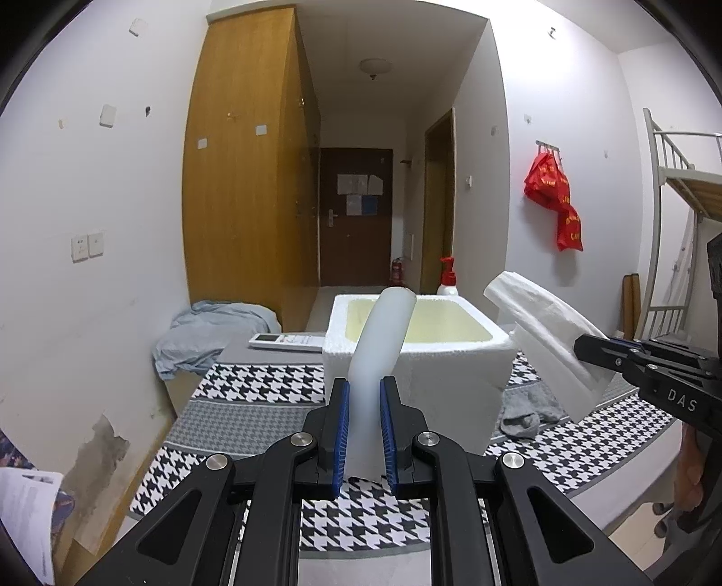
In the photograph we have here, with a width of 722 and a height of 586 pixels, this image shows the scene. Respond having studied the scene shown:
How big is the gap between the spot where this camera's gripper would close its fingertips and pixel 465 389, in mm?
146

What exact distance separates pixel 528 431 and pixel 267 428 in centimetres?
35.8

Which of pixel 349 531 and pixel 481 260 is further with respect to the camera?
pixel 481 260

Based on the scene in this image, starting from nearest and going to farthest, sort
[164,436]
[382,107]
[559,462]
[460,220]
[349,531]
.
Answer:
[349,531]
[559,462]
[164,436]
[460,220]
[382,107]

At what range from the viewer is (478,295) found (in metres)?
1.79

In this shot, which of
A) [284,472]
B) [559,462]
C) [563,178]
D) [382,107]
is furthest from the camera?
[382,107]

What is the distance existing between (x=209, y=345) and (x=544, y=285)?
189.7 cm

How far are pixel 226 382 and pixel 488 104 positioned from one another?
2.02 meters

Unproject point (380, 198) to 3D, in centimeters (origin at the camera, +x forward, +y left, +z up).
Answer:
(376.4, -24.5, 166.9)

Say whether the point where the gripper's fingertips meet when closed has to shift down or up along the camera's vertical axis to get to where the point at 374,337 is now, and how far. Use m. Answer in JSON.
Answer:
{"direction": "up", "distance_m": 0.023}

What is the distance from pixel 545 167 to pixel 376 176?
2857 mm

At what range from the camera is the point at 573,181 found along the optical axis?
1267 mm

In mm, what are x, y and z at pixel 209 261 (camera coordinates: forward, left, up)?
(1409, 886, 303)

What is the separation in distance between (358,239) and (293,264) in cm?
214.6

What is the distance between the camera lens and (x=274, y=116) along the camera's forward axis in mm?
1172

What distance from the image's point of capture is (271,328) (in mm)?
1440

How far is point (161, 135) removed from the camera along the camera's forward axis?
2.980 feet

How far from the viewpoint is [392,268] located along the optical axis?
4037 millimetres

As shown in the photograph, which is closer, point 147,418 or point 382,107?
point 147,418

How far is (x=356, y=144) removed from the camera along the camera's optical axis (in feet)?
11.40

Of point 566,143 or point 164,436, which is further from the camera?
point 566,143

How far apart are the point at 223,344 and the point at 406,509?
1.09m

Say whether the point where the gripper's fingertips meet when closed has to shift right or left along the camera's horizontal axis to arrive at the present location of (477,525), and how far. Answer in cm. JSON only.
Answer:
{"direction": "right", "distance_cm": 2.5}

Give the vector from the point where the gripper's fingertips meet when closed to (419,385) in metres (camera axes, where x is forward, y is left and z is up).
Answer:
(0.102, -0.049, -0.028)

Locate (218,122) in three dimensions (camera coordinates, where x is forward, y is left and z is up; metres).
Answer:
(1.134, 0.821, 1.085)

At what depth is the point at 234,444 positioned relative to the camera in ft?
1.02

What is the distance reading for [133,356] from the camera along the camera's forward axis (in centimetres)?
90.6
